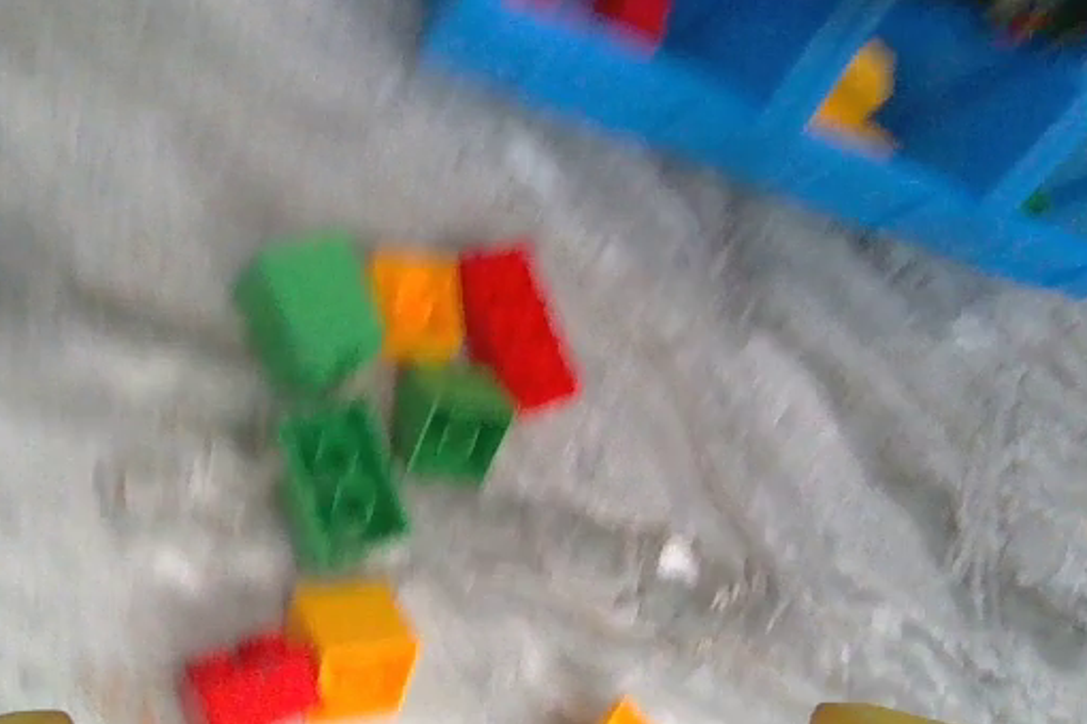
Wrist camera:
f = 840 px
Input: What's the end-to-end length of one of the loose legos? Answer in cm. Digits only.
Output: 4.9
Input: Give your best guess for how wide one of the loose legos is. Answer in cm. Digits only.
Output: 3.5
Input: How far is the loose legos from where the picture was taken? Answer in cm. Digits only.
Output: 26.6
